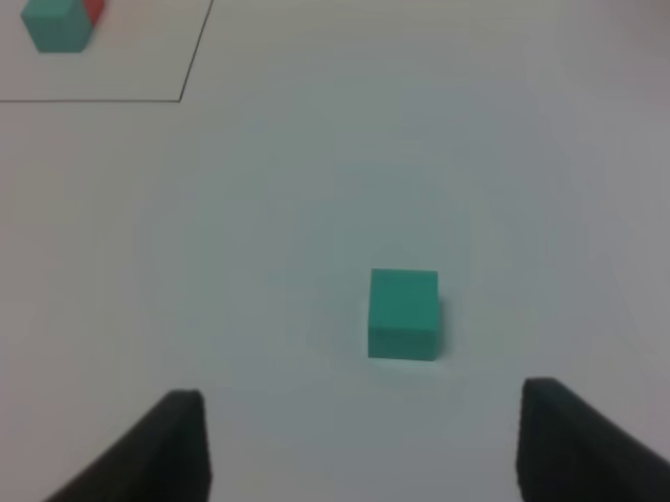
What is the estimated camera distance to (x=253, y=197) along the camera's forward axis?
1.555 feet

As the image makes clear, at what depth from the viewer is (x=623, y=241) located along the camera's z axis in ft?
1.43

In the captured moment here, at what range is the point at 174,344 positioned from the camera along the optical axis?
15.83 inches

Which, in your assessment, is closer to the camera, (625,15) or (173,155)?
(173,155)

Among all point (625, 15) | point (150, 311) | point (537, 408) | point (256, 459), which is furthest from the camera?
point (625, 15)

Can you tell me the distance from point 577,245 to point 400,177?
0.13m

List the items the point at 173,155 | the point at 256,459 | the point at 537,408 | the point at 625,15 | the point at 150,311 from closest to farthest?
1. the point at 537,408
2. the point at 256,459
3. the point at 150,311
4. the point at 173,155
5. the point at 625,15

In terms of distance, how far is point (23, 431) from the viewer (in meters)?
0.37

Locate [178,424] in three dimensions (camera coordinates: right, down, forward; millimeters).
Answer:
(-25, 27, 102)

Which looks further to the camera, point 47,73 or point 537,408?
point 47,73

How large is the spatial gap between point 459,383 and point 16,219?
329 mm

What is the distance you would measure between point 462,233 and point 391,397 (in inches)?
5.24

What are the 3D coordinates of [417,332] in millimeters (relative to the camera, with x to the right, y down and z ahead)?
(47, 46, 365)

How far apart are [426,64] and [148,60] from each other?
24.3cm

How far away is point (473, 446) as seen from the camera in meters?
0.36

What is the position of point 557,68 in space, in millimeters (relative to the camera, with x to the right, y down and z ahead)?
(188, -155, 550)

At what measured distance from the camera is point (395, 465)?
0.35 m

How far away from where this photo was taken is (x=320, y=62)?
22.26 inches

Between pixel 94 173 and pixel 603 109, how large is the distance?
15.73 inches

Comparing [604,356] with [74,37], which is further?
[74,37]

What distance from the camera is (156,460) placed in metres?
0.09

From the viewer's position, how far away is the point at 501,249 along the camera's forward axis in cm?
43.7

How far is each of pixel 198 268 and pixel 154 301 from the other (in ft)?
0.12
